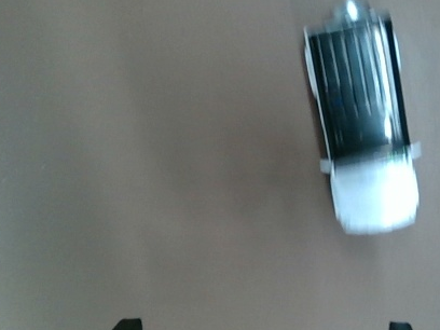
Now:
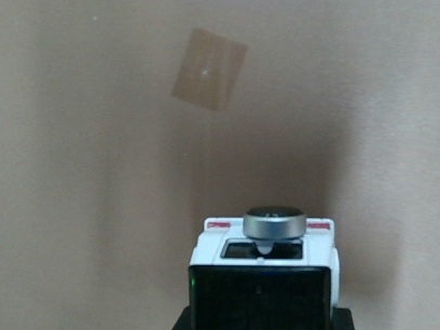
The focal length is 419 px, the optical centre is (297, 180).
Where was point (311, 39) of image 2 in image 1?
out of view
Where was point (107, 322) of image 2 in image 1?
[246, 136]
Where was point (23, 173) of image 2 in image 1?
[170, 51]
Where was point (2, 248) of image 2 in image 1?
[170, 105]
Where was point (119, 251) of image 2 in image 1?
[242, 86]
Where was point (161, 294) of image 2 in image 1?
[276, 107]
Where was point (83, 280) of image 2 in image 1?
[225, 112]
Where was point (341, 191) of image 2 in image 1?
[377, 1]
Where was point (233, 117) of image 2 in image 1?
out of view
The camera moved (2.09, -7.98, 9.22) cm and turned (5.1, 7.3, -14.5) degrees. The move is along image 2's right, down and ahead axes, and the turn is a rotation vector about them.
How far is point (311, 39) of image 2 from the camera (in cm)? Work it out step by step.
In image 1: out of view, so can't triangulate
Estimated depth ≈ 17.1 cm
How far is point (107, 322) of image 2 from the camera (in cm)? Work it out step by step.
In image 1: (246, 136)
Lens distortion: small
With the camera's turn undone = (246, 136) rotated by (-5.1, -7.3, 14.5) degrees = (200, 154)
Disparity in y = 154 − 322 = -168 px
Pixels from centre = 154 − 180 = -26 px
Depth = (focal length × move down − pixels from centre × move ahead) ÷ disparity = (419 × (-7.98) − (-26) × 9.22) ÷ (-168) = (-3343.62 − (-239.72)) ÷ (-168) = -3103.9 ÷ (-168) = 18.5 cm
